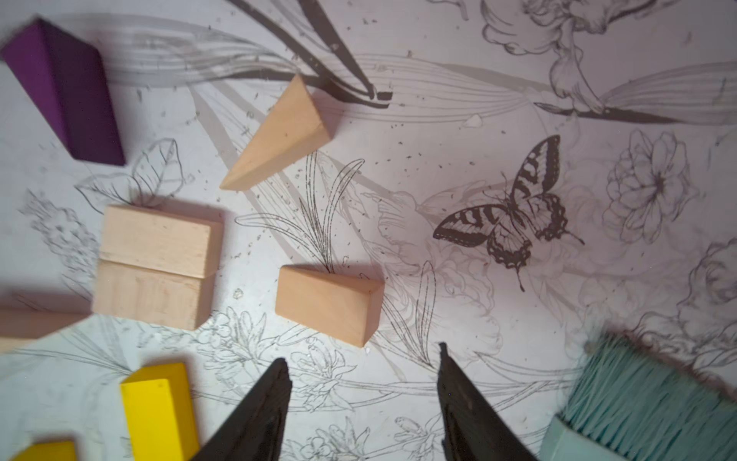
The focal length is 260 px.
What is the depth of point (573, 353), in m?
0.168
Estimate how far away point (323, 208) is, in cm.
15.9
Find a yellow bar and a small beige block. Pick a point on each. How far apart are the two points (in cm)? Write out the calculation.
Yellow bar: at (157, 400), depth ~ 15.1 cm
Small beige block: at (136, 293), depth ~ 14.7 cm
Difference across the image ~ 6.0 cm
Depth difference = 15.1 - 14.7 = 0.4 cm
Distance = sqrt(difference across the image**2 + depth difference**2) = sqrt(6.0**2 + 0.4**2) = 6.0 cm
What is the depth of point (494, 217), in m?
0.160
